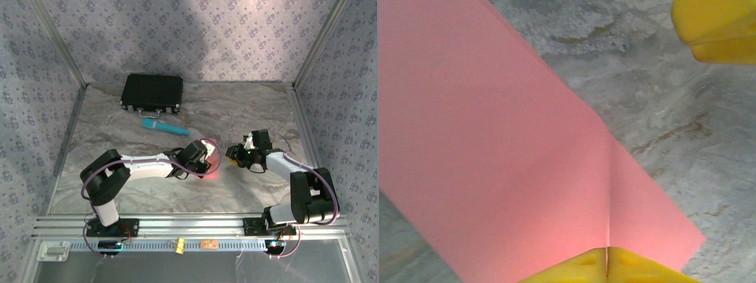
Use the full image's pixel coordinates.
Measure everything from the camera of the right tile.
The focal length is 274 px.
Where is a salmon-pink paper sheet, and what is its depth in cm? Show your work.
Position in the image: (508, 146)
Opposite edges: (421, 232), (572, 93)
Span in the image = √((572 − 421)² + (232 − 93)²) = 205 px
Real span ≈ 9.9 cm
Depth = focal length × real span / span in the image = 274 × 9.9 / 205 = 13.2 cm
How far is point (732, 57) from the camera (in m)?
0.121
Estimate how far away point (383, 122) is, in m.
0.126
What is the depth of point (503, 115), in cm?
13.7
